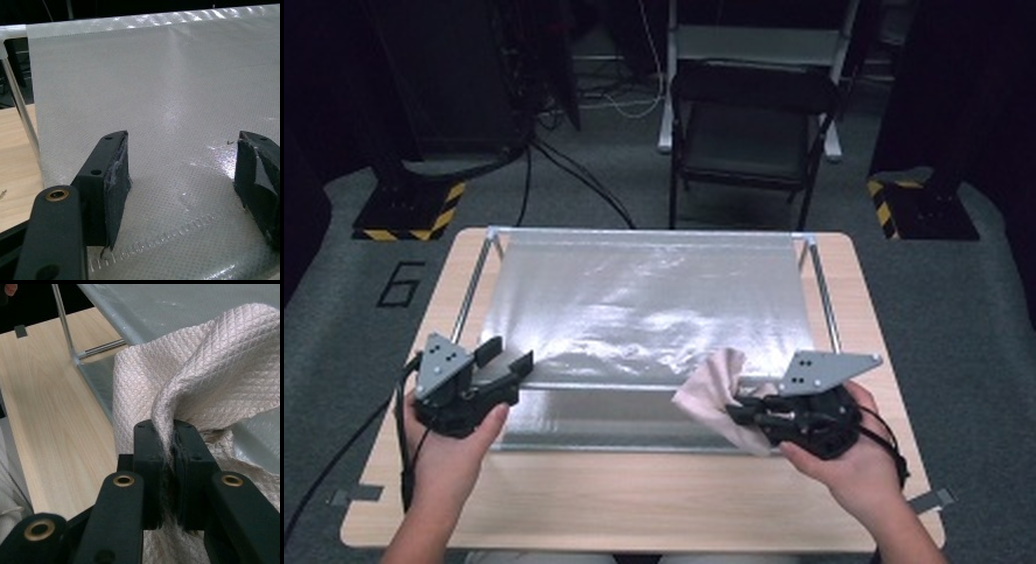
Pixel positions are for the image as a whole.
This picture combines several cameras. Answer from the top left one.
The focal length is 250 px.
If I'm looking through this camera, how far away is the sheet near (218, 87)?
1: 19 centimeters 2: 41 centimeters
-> 1: 19 centimeters
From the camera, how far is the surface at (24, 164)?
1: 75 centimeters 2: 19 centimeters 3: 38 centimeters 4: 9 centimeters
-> 3: 38 centimeters
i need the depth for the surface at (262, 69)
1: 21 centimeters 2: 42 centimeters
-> 1: 21 centimeters
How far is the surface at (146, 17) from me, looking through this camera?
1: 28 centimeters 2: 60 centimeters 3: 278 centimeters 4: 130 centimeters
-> 1: 28 centimeters
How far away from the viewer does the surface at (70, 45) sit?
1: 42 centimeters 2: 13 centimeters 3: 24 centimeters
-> 3: 24 centimeters
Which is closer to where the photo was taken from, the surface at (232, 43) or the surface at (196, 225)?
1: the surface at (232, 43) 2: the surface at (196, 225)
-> 2: the surface at (196, 225)
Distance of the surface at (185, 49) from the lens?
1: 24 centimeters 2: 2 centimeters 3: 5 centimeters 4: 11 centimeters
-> 1: 24 centimeters
